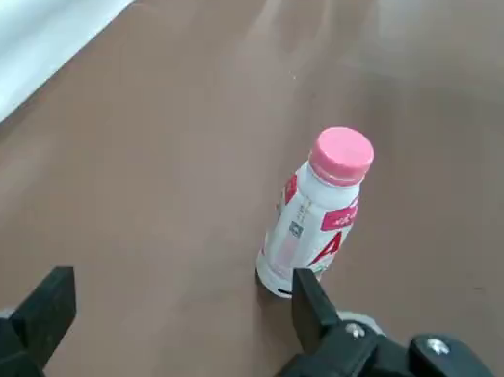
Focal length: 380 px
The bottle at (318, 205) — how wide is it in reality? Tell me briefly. It's about 5.6 cm across.
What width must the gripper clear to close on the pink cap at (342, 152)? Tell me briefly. About 3.9 cm, judging by the image.
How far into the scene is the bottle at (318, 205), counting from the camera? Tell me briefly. Looks like 27.1 cm.
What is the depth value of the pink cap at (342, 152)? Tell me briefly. The pink cap at (342, 152) sits about 25.0 cm away.
